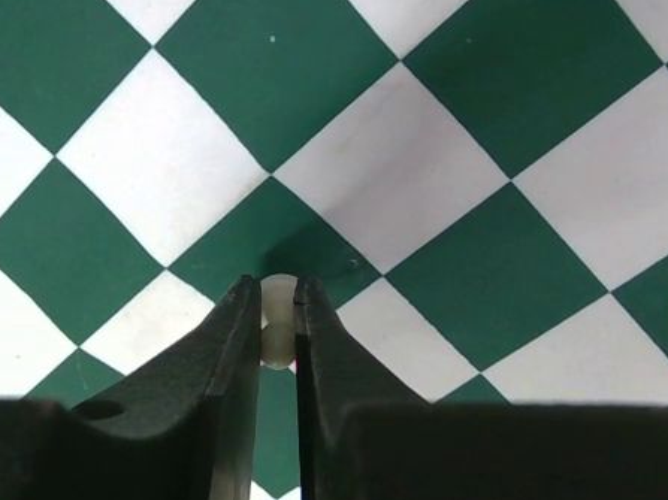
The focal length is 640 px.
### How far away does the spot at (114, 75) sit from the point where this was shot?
I'd estimate 13.5 cm.

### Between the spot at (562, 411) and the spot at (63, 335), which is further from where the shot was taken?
The spot at (63, 335), it's more distant.

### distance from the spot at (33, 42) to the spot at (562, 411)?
Straight line: 13.6 cm.

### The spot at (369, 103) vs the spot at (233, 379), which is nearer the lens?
It looks like the spot at (233, 379) is nearer.

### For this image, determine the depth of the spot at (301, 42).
Depth: 12.9 cm.

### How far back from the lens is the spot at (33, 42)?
I'd say 13.3 cm.

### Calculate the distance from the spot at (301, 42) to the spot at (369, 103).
They're about 1.9 cm apart.

